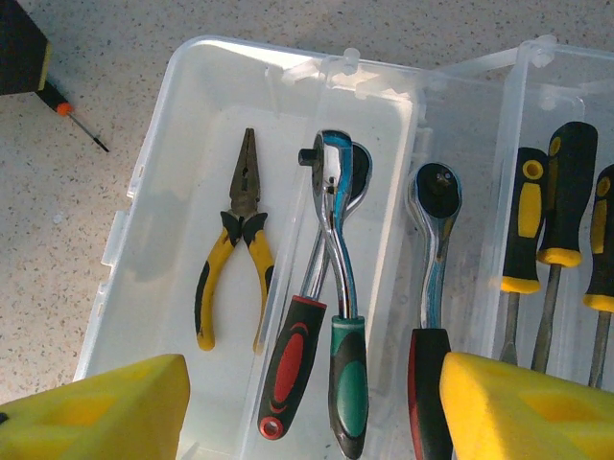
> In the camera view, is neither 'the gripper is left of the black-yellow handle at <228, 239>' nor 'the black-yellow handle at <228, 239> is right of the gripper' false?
no
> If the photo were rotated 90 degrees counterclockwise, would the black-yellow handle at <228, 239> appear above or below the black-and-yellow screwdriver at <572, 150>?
below
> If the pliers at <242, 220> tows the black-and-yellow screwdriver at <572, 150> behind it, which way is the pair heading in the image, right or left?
left
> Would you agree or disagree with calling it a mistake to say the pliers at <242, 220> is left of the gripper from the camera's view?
disagree
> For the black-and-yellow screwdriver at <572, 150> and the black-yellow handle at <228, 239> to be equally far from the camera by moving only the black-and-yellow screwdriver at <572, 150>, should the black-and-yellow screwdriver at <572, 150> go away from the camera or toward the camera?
away from the camera
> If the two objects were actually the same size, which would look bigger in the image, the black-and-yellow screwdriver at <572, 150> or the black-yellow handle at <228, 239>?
the black-and-yellow screwdriver
